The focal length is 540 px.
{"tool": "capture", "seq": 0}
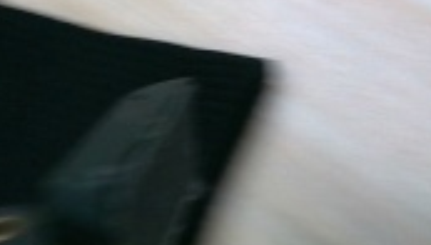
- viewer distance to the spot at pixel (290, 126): 0.142 m.
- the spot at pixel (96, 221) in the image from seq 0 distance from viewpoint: 0.069 m.
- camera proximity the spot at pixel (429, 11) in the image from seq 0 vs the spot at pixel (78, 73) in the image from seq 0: The spot at pixel (429, 11) in the image from seq 0.
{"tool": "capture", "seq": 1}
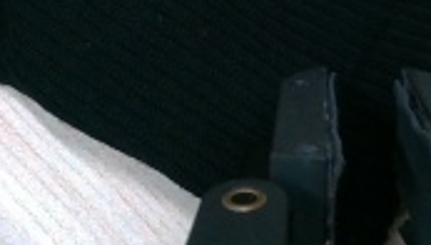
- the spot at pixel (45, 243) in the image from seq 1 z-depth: 0.127 m.
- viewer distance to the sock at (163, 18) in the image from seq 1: 0.114 m.
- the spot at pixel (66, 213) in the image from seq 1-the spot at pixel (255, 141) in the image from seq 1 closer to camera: The spot at pixel (255, 141) in the image from seq 1.
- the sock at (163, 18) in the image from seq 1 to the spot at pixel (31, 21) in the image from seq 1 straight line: 0.029 m.
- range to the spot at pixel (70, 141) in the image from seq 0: 0.157 m.
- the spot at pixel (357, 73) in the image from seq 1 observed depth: 0.098 m.
